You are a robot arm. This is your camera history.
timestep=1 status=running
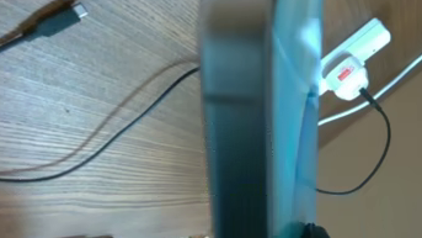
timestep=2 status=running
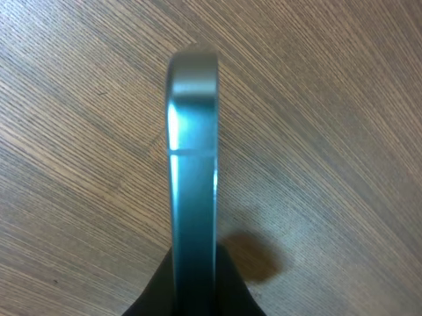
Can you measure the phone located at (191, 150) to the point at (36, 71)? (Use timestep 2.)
184 millimeters
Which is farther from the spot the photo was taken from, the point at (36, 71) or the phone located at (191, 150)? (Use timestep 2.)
The point at (36, 71)
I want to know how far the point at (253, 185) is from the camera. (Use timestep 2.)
257 millimeters
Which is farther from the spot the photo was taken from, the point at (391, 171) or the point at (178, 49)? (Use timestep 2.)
The point at (391, 171)
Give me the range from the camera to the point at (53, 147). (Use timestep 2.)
204 millimeters
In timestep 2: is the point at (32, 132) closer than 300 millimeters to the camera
Yes
